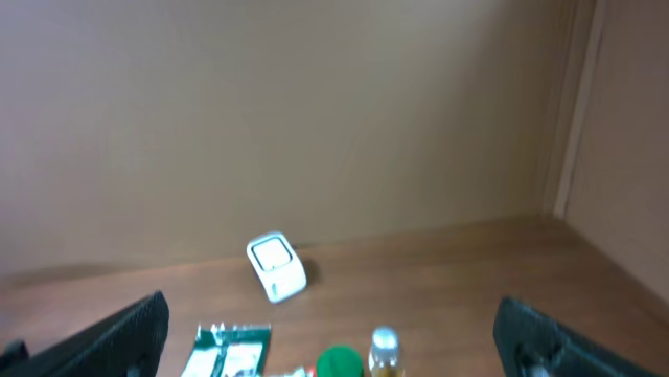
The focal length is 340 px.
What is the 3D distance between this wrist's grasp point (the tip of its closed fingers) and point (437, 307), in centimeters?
60.6

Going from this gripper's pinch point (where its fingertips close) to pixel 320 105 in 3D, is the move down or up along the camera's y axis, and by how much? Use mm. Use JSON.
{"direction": "up", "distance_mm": 205}

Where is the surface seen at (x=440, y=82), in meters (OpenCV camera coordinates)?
(0.224, -0.216, 0.691)

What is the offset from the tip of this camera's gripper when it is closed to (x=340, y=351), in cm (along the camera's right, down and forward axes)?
(1.3, 19.5, 38.0)

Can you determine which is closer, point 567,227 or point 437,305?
point 437,305

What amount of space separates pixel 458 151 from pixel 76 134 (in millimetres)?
824

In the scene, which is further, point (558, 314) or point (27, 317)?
point (27, 317)

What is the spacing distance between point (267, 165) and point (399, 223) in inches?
14.00

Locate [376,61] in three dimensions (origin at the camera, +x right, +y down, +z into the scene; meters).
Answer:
(0.090, -0.249, 0.666)

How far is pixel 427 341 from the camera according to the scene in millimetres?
572

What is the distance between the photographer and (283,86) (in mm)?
680

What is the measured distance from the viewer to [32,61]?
636 millimetres

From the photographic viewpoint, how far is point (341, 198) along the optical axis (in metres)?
0.81

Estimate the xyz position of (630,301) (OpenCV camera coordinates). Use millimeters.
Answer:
(524, 198, 587)

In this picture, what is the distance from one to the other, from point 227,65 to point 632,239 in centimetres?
84.5

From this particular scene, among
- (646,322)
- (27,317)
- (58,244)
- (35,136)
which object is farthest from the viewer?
(58,244)

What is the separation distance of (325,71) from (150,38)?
0.33m

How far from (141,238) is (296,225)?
38.3cm

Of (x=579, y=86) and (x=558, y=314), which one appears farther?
(x=579, y=86)

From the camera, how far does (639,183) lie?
611mm

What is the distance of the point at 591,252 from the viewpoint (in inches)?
27.65

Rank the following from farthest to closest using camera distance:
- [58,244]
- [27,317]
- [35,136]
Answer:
1. [58,244]
2. [27,317]
3. [35,136]

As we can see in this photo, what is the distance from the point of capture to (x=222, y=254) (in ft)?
2.84

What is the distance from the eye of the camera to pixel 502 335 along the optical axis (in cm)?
9.1

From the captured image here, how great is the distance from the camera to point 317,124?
719mm

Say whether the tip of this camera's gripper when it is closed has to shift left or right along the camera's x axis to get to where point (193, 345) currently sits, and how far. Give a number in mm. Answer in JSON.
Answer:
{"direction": "left", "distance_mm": 254}

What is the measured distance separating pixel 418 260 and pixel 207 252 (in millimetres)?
520
